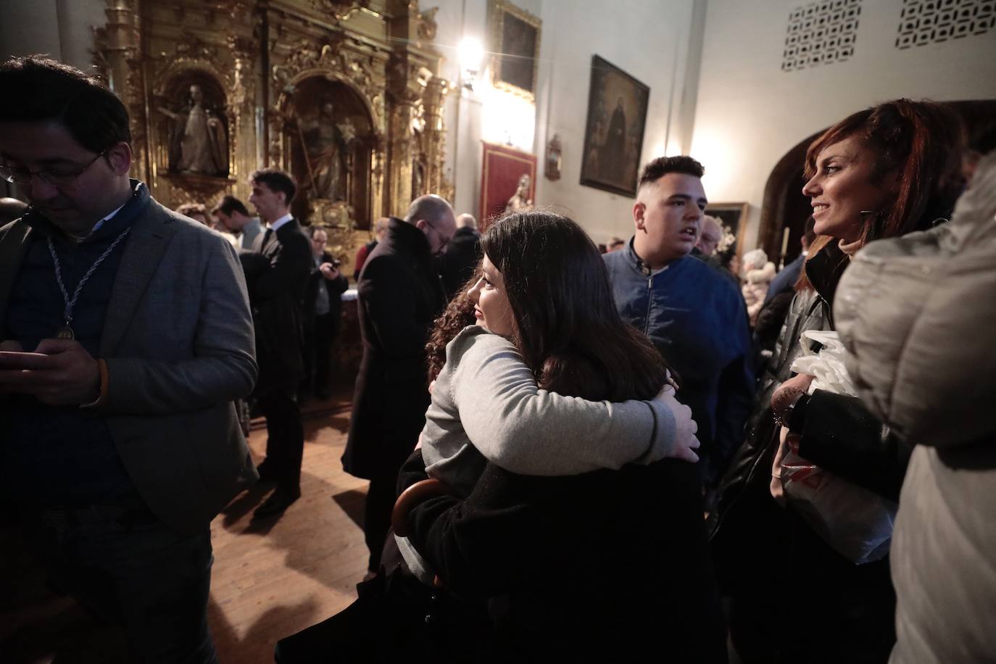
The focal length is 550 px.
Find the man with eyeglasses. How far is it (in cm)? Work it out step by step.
Position in the image: (393, 355)
Endpoints: (370, 573), (420, 197)
Apparent span = √((420 - 370)² + (573 - 197)²) = 379 px
Physical span ≈ 159.6 cm
Distance from the camera = focal length · physical span / apparent span = 550 · 159.6 / 379 = 231.6 cm
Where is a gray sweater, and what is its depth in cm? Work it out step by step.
Position in the image: (524, 423)
Endpoints: (426, 421), (673, 429)
Apparent span = √((673 - 426)² + (429 - 421)²) = 247 px
Physical span ≈ 45.7 cm
Distance from the camera = focal length · physical span / apparent span = 550 · 45.7 / 247 = 101.8 cm
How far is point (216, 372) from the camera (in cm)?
146.7
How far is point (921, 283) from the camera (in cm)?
69.3
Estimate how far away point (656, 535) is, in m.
1.029
